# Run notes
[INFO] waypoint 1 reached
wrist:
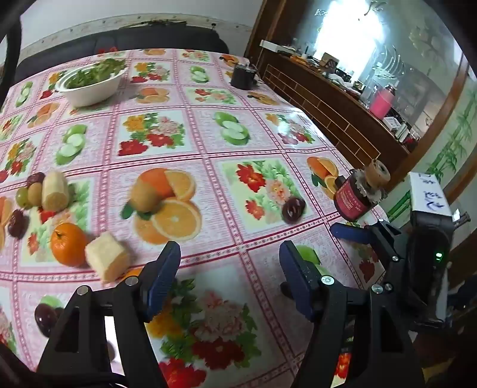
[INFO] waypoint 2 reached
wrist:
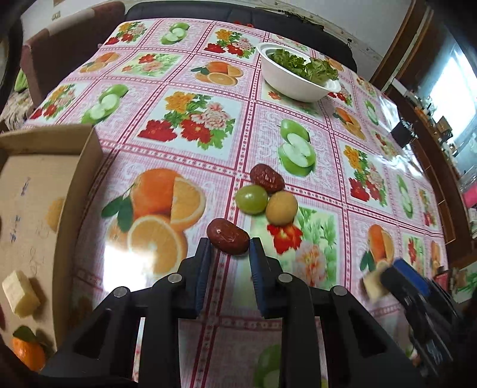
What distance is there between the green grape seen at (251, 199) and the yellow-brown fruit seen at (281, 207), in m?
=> ~0.02 m
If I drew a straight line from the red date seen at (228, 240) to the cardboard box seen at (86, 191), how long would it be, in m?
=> ~0.12 m
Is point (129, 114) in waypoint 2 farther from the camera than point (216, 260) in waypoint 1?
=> yes
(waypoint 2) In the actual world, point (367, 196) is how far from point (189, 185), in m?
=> ~0.22 m
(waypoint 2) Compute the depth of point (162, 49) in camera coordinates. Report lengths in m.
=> ~0.25 m
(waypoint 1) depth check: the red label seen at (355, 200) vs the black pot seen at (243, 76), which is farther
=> the black pot
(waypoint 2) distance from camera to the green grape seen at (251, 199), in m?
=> ~0.14 m
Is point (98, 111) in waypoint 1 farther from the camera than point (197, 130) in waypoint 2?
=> yes
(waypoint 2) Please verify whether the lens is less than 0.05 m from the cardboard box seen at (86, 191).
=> no
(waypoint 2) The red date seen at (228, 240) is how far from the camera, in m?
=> ~0.12 m
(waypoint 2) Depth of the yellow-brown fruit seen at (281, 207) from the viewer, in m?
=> ~0.13 m
